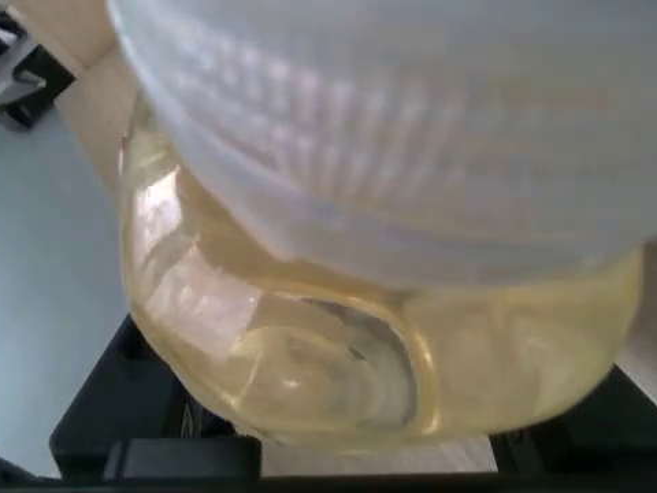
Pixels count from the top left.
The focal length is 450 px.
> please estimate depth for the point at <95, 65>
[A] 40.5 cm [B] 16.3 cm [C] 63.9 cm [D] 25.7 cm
[C]
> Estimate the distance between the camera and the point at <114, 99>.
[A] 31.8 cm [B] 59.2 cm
[B]
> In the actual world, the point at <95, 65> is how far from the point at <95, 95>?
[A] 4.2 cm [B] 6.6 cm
[B]
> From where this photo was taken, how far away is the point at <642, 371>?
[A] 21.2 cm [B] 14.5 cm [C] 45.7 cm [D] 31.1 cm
[D]
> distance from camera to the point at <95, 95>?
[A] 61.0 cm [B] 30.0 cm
[A]
